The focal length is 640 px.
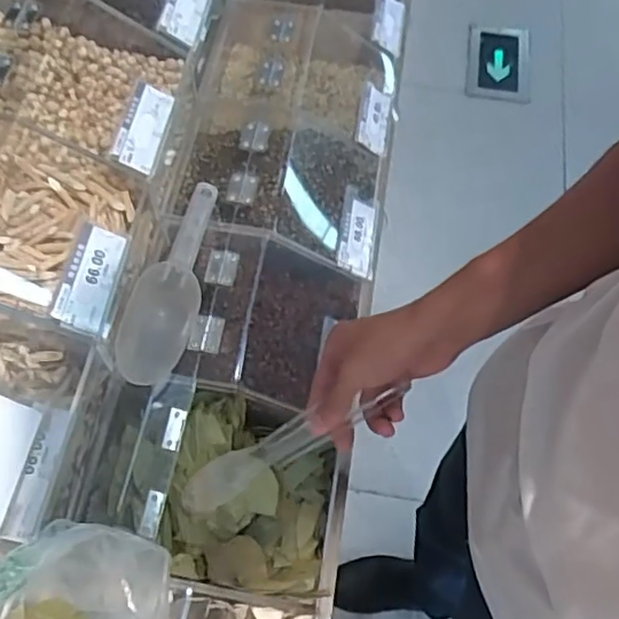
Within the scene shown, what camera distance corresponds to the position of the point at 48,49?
0.65 m

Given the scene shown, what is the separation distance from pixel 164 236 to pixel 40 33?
0.23 metres

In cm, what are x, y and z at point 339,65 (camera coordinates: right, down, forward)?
(4.0, -31.8, 85.2)

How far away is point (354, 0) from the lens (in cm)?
94.2

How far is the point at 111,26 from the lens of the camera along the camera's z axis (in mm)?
662

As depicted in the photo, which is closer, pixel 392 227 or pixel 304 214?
pixel 304 214

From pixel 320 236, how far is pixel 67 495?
356 millimetres

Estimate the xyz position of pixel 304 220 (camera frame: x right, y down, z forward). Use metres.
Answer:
(-0.006, -0.094, 0.689)

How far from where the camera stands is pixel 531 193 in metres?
2.00

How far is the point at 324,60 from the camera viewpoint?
2.781 feet

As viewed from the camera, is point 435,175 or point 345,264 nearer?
point 345,264

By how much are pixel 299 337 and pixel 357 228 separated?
14.7 centimetres

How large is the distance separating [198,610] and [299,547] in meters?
0.11

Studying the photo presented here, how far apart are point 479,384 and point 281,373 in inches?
7.60

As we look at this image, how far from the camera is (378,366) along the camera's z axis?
0.48 metres

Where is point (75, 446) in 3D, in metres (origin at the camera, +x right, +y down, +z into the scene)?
(-0.188, 0.110, 0.513)

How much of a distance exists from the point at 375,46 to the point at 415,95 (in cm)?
100.5

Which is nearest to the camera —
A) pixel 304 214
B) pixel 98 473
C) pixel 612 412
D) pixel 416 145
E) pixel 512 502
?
pixel 612 412

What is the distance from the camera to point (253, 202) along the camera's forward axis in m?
0.67

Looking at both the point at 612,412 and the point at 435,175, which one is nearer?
the point at 612,412

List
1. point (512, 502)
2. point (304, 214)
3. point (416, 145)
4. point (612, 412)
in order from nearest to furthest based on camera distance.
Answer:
point (612, 412), point (512, 502), point (304, 214), point (416, 145)

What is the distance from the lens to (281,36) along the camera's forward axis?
31.03 inches

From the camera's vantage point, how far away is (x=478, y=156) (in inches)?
75.60
